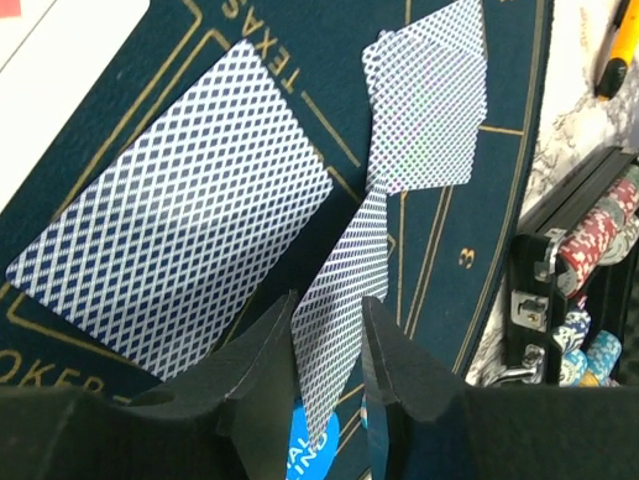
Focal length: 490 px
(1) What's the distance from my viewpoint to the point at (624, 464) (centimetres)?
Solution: Roughly 2.9 centimetres
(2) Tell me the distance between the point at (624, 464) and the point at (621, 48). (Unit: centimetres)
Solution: Roughly 42.9 centimetres
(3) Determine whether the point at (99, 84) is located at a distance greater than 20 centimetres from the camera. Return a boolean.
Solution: False
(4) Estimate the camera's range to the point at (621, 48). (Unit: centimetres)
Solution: Roughly 36.1 centimetres
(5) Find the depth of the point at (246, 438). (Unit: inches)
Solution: Roughly 2.8 inches
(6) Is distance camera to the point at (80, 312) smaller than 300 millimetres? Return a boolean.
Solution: True
